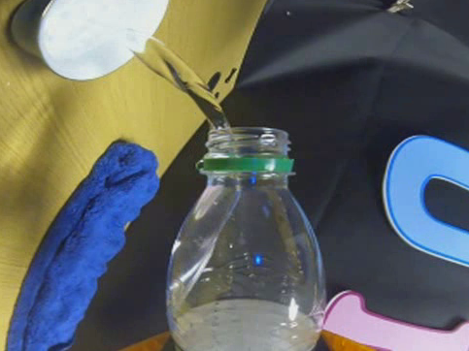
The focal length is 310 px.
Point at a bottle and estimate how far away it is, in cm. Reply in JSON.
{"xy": [245, 292], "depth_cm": 10.1}
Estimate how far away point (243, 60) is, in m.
0.441
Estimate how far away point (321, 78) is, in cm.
42.3
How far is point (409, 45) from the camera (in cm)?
36.7
